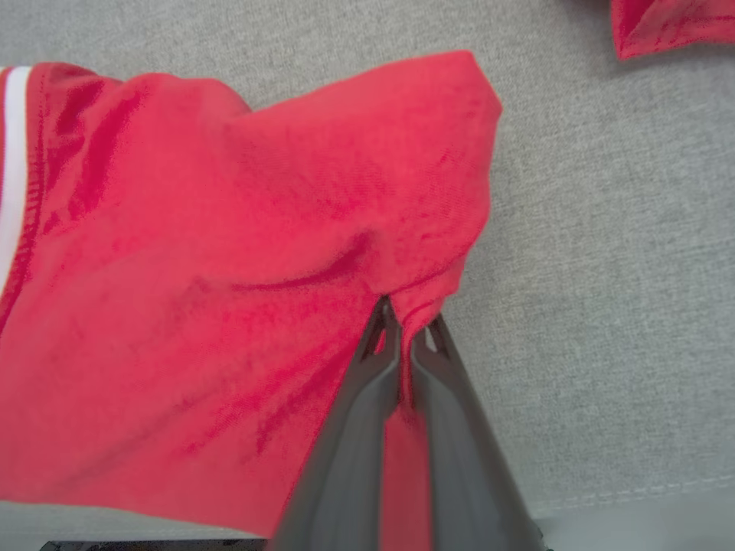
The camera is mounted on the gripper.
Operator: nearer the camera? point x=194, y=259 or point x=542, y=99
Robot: Point x=542, y=99
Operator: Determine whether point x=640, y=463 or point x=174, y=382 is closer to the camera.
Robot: Point x=640, y=463
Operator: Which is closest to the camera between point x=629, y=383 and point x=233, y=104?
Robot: Point x=629, y=383
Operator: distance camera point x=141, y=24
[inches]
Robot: 7.0 in
